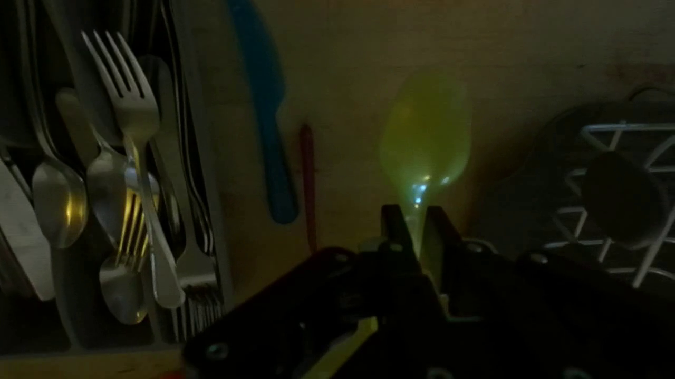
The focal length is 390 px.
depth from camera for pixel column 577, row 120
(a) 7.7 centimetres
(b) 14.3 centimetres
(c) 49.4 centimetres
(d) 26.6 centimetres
(d) 26.6 centimetres
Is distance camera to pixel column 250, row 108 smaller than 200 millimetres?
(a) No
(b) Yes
(a) No
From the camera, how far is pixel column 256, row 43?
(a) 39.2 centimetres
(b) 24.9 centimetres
(b) 24.9 centimetres
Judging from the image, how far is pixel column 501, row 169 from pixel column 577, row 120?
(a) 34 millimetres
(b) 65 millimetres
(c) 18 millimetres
(b) 65 millimetres
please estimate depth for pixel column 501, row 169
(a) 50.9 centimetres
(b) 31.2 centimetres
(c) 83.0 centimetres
(b) 31.2 centimetres
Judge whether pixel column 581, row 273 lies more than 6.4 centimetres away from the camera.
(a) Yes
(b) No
(a) Yes
